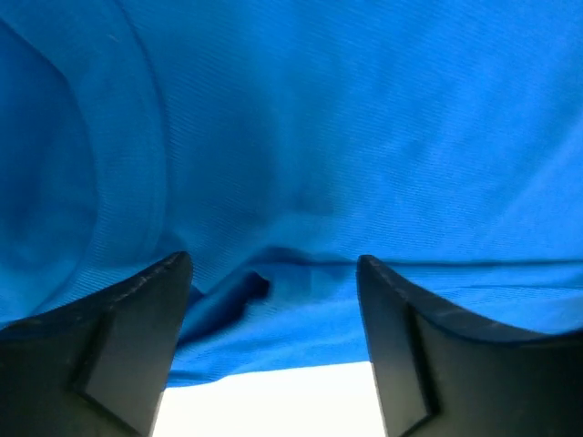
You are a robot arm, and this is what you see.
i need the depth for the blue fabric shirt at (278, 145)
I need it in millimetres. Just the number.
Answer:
137
